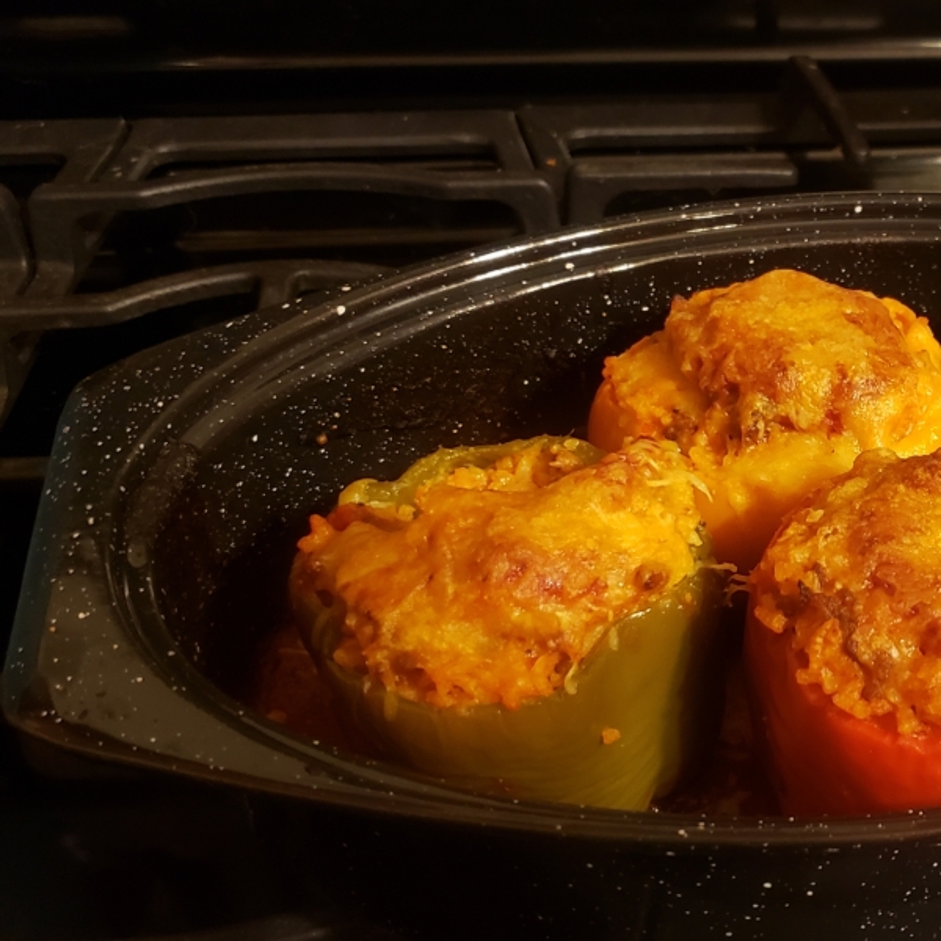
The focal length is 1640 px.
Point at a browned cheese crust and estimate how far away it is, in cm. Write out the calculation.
Position in the image: (502, 571)
Opposite edges: (345, 618), (697, 515)
Span in pixels = sqrt((697 - 345)^2 + (618 - 515)^2) = 367 px
Physical span: about 7.7 cm
Distance = focal length * physical span / span in pixels = 1640 * 7.7 / 367 = 34.4 cm
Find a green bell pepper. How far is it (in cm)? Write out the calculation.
Position in the image: (562, 728)
Opposite edges: (305, 640), (719, 722)
Span in pixels = sqrt((719 - 305)^2 + (722 - 640)^2) = 422 px
Physical span: about 8.9 cm
Distance = focal length * physical span / span in pixels = 1640 * 8.9 / 422 = 34.6 cm
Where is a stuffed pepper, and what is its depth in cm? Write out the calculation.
Position in the image: (523, 620)
Opposite edges: (294, 566), (720, 664)
Span in pixels = sqrt((720 - 294)^2 + (664 - 566)^2) = 437 px
Physical span: about 9.2 cm
Distance = focal length * physical span / span in pixels = 1640 * 9.2 / 437 = 34.5 cm
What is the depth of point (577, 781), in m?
0.35
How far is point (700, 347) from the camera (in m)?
0.39
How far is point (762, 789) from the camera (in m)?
0.38
